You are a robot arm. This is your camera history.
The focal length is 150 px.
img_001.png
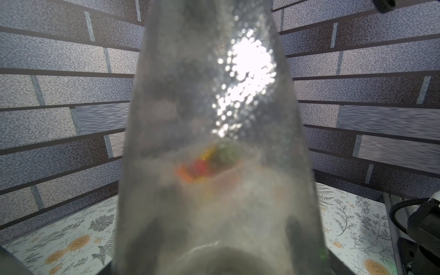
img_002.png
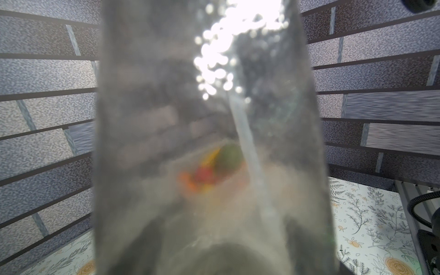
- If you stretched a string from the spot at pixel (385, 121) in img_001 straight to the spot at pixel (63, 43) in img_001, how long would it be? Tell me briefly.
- Somewhere around 98.7 cm.
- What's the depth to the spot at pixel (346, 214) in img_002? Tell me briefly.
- It's 41.6 cm away.
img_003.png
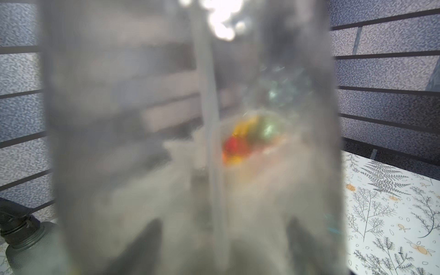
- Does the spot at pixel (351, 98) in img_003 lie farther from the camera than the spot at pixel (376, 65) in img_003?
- Yep.
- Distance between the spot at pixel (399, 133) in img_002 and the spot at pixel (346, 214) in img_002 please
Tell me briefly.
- ~30.3 cm
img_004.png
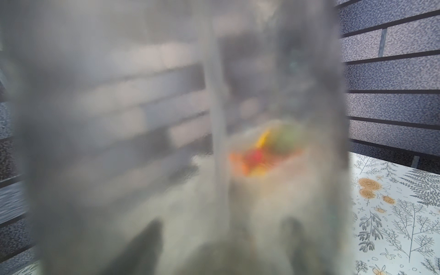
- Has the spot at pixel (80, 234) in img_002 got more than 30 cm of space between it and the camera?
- Yep.
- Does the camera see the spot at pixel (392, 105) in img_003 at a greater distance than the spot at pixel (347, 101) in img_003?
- Nope.
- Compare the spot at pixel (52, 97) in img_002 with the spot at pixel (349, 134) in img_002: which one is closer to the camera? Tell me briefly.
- The spot at pixel (52, 97) in img_002, it seems.
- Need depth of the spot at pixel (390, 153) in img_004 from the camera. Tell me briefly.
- 51.6 cm from the camera.
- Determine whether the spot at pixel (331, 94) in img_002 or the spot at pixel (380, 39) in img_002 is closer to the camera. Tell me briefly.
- It's the spot at pixel (380, 39) in img_002.
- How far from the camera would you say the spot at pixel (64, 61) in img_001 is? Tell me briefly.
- It's roughly 43.3 cm from the lens.
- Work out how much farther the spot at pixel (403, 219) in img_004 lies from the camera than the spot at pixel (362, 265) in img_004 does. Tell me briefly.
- Looks like 5.4 cm.
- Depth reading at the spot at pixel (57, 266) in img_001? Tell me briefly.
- That's 32.4 cm.
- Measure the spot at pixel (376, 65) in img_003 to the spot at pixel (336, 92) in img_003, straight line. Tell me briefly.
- Roughly 12.1 cm in a straight line.
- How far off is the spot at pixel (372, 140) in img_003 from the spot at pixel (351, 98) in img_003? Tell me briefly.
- That's roughly 15.0 cm.
